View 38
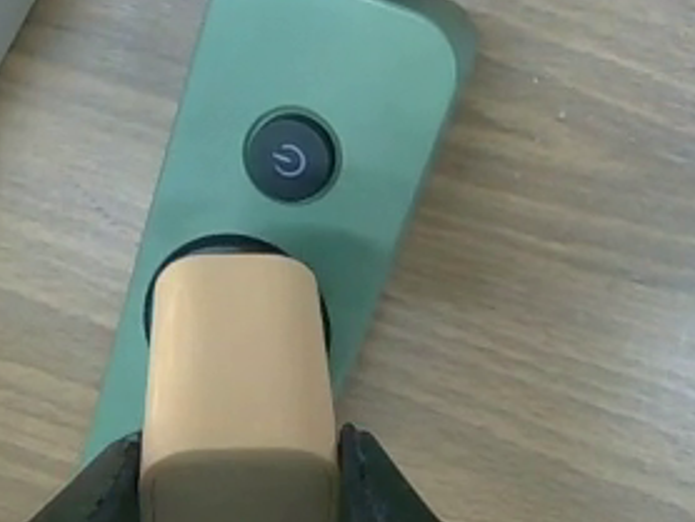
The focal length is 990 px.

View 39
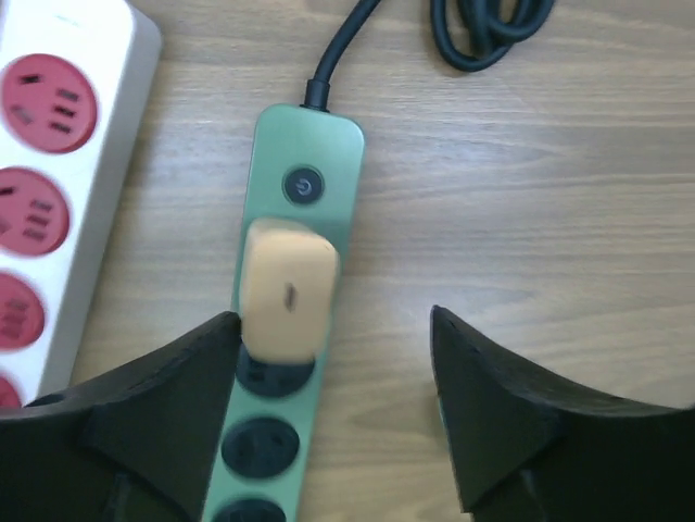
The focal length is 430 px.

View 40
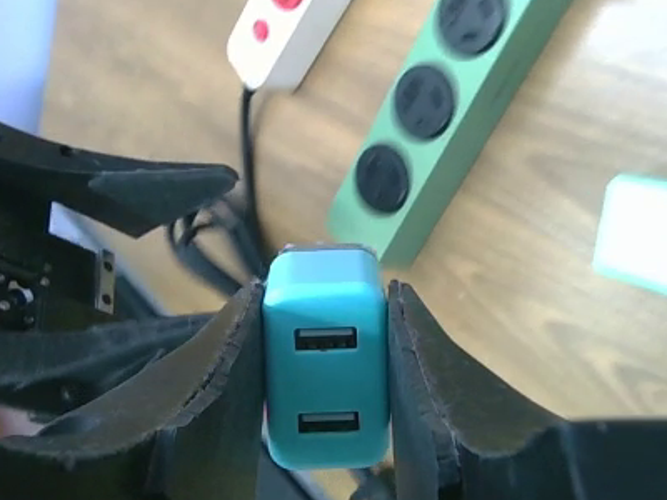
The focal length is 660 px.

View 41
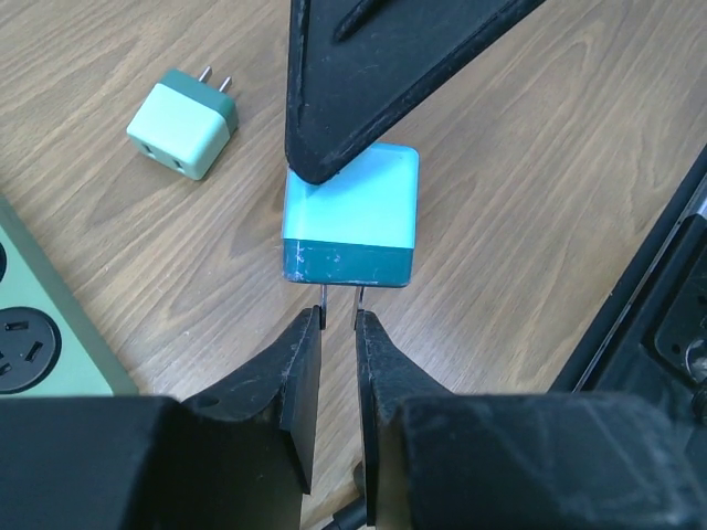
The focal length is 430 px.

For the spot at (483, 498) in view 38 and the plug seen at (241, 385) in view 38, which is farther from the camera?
The spot at (483, 498) in view 38

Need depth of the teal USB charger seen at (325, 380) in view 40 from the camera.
13.2 cm

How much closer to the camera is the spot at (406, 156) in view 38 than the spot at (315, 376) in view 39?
2.7 cm

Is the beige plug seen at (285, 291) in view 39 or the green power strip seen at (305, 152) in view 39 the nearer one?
The beige plug

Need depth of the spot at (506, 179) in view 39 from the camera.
21.3 cm

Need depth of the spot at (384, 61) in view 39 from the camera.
19.7 cm

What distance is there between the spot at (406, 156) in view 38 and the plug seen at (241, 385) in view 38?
5.7 cm

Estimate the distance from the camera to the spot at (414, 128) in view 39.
20.4 cm

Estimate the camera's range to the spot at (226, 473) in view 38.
12.5 cm

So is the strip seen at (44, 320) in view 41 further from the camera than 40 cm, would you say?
No

